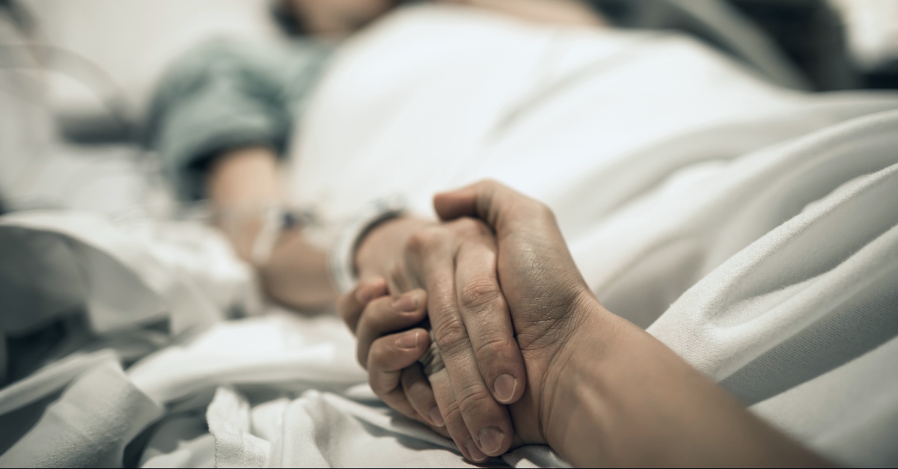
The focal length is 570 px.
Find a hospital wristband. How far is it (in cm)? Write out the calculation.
Position in the image: (355, 237)
Opposite edges: (331, 277), (393, 195)
Apparent size = √((393 - 331)² + (277 - 195)²) = 103 px
Actual size ≈ 6.0 cm
Depth = focal length · actual size / apparent size = 570 · 6.0 / 103 = 33.2 cm
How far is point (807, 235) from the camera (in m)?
0.213
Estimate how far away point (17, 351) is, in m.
0.298
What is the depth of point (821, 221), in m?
0.212
